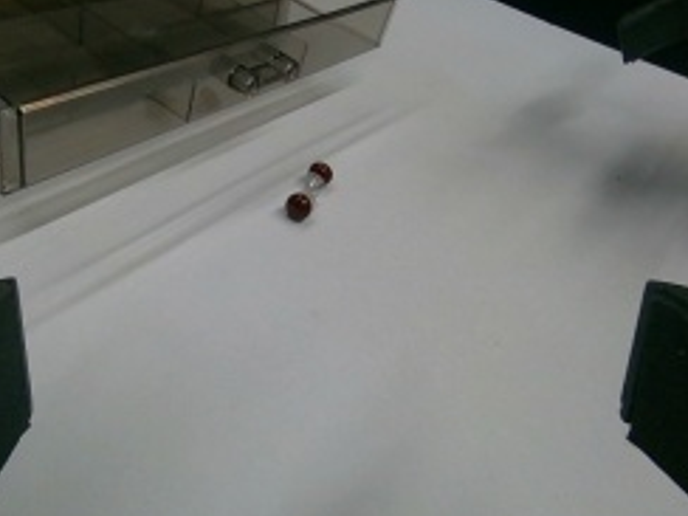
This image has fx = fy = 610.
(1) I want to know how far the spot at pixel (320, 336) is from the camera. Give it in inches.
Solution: 8.6 inches.
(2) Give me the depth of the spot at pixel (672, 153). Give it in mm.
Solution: 414 millimeters.
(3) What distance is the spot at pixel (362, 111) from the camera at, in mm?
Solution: 354 millimeters.
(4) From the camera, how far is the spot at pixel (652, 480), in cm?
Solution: 21.4 centimeters.
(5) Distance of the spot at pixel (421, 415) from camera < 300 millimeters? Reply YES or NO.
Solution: YES.
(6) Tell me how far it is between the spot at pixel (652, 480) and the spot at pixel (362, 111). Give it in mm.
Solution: 230 millimeters.
